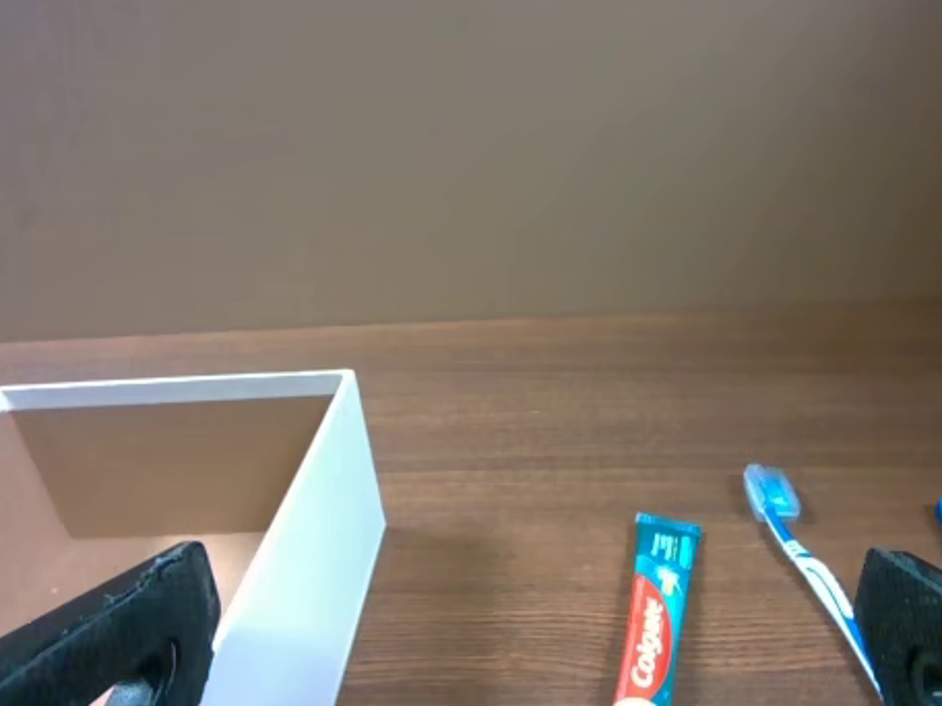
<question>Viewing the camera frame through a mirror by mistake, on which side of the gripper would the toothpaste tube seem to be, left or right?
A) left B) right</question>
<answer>A) left</answer>
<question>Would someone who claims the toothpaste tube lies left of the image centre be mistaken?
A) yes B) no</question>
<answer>A) yes</answer>
